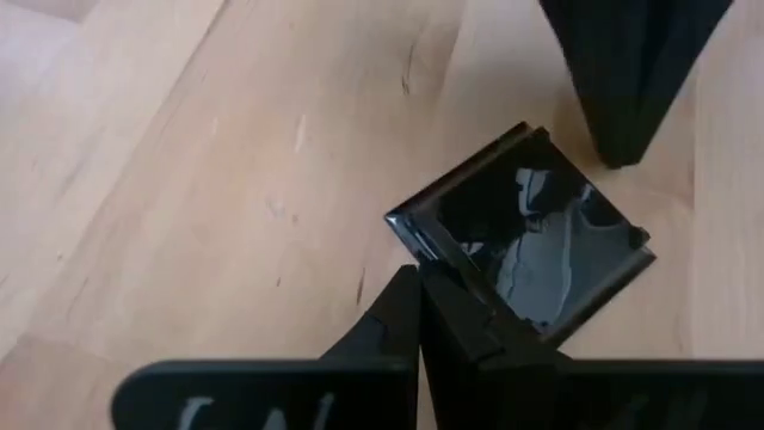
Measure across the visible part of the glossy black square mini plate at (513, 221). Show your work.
Actual size ≈ 5.9 cm
Opposite edges: (455, 169), (596, 310)
Size in pixels = sqrt((596 - 455)^2 + (310 - 169)^2) = 199 px
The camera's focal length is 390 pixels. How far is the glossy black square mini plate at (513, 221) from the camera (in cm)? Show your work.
Depth = focal length * actual size / size in pixels = 390 * 5.9 / 199 = 11.6 cm
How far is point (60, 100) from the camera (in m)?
0.135
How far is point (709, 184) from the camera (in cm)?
13.2
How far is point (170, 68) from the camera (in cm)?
14.1
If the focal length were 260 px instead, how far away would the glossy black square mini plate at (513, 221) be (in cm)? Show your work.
Depth = focal length * actual size / size in pixels = 260 * 5.9 / 199 = 7.7 cm
